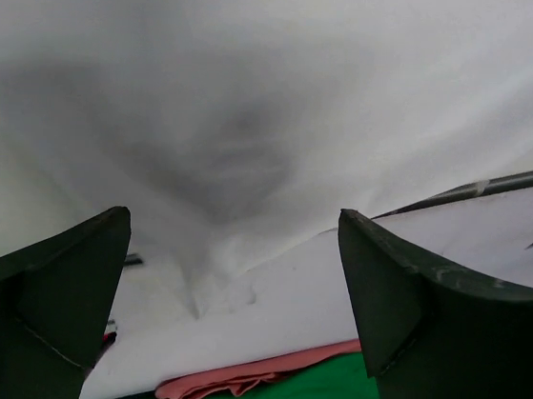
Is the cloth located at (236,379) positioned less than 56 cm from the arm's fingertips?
Yep.

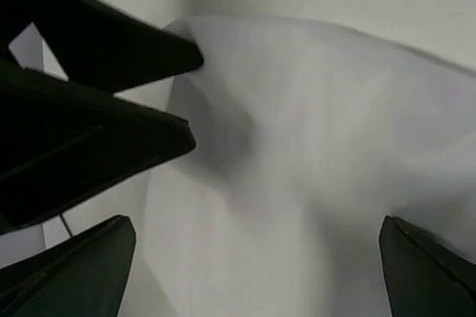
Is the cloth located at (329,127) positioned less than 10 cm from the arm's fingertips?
Yep.

